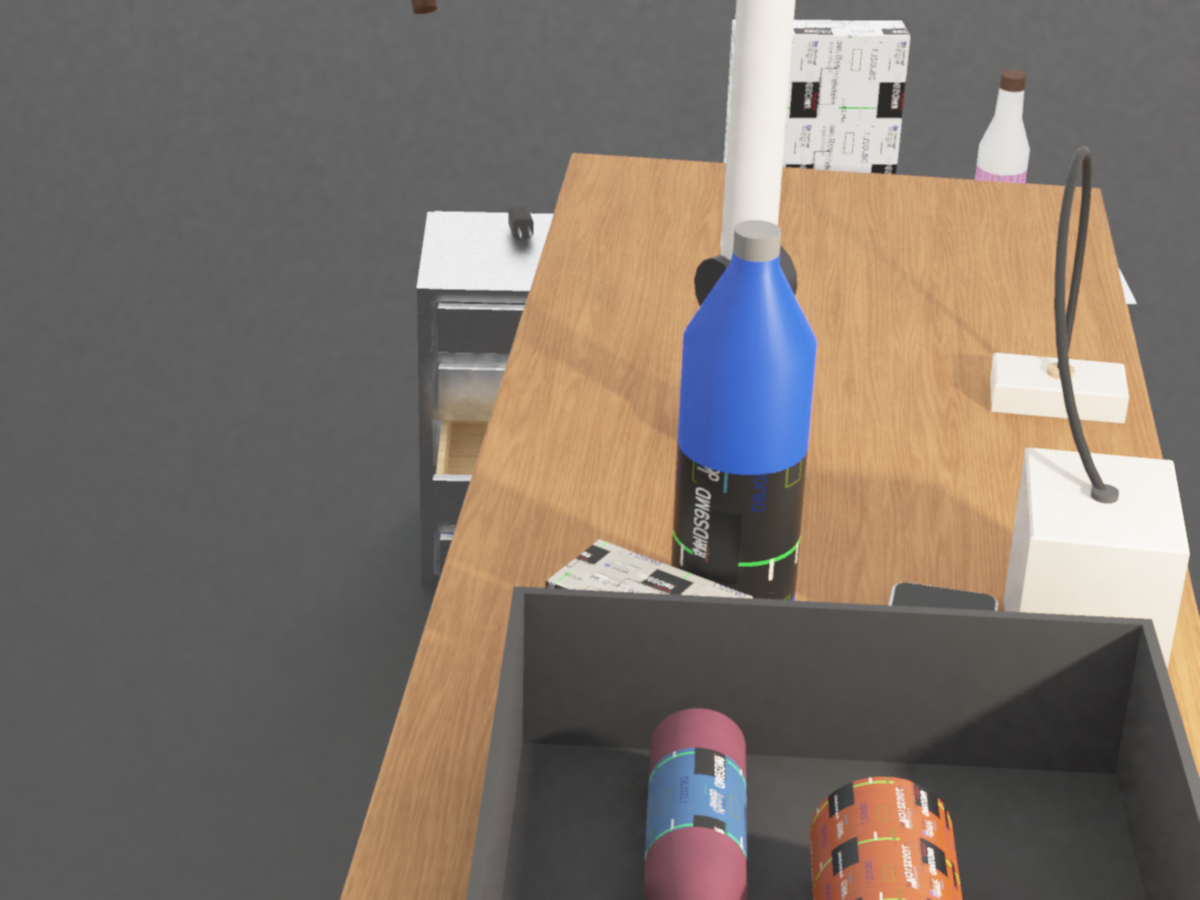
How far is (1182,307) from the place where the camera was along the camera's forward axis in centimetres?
356.8

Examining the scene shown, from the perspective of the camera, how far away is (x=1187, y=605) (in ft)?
5.282

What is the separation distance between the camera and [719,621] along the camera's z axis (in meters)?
1.386

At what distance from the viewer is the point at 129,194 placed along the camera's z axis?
3.841 meters

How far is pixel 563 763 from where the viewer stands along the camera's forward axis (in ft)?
4.669

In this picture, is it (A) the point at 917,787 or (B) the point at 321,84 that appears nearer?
(A) the point at 917,787

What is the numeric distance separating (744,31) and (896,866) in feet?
2.191

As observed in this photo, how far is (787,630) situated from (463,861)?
0.247 m

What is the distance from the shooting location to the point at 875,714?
4.645 ft

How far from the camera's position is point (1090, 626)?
54.11 inches

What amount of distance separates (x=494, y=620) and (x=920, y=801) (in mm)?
401

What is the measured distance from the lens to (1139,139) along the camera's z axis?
420.2 centimetres

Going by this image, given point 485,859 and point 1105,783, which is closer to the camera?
point 485,859

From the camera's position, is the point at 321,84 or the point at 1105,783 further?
the point at 321,84

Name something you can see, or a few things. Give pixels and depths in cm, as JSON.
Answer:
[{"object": "bottle", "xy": [744, 425], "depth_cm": 143.0}]

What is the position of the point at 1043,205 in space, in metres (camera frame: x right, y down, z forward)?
(0.451, -0.248, 2.242)

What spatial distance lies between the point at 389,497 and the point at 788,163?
73.5 centimetres

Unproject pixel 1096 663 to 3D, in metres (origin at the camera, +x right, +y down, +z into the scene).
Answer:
(0.312, 0.134, 1.388)
